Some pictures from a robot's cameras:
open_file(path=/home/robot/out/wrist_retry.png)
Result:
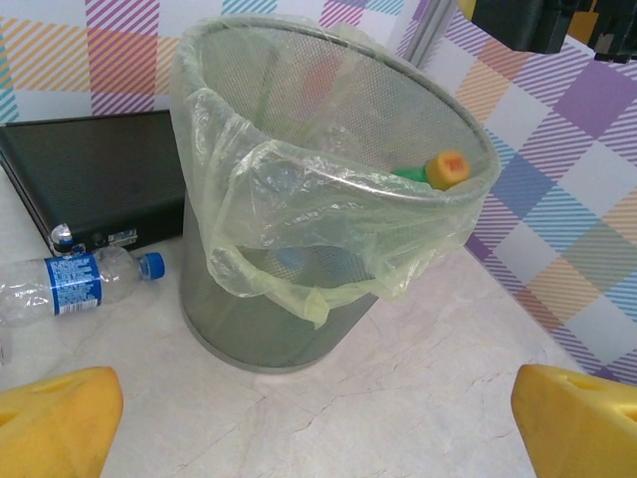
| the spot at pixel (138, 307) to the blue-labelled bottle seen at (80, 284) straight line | 0.073 m |
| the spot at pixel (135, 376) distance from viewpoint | 0.379 m |
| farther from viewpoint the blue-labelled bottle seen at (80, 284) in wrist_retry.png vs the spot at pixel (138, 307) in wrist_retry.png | the spot at pixel (138, 307) in wrist_retry.png |
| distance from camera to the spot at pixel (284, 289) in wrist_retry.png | 0.285 m |
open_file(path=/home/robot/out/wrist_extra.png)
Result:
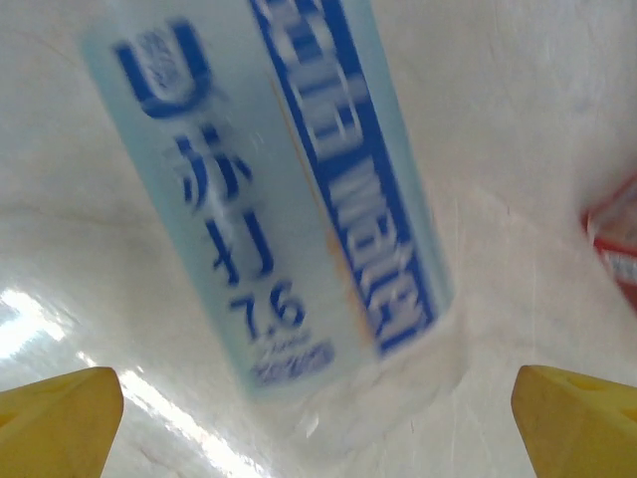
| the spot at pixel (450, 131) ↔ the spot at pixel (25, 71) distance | 0.132 m |
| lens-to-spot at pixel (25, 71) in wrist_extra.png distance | 0.106 m |
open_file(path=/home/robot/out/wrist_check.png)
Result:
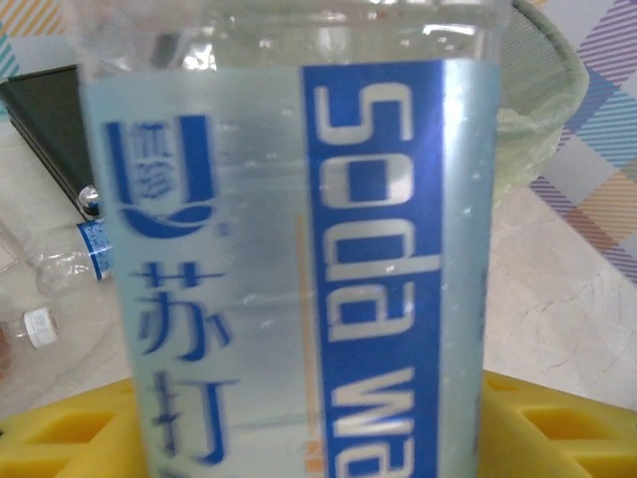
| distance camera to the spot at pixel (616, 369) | 0.475 m |
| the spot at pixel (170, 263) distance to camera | 0.048 m |
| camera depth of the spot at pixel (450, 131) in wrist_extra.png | 0.139 m |
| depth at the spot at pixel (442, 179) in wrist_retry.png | 0.293 m |
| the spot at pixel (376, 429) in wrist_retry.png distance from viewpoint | 0.423 m |
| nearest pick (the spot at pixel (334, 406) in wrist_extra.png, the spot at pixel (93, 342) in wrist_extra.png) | the spot at pixel (93, 342) in wrist_extra.png |
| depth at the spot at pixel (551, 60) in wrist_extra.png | 0.143 m |
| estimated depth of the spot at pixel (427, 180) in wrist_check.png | 0.050 m |
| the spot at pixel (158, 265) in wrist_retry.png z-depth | 0.437 m |
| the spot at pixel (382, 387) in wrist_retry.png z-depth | 0.462 m |
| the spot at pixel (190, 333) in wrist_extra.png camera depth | 0.130 m |
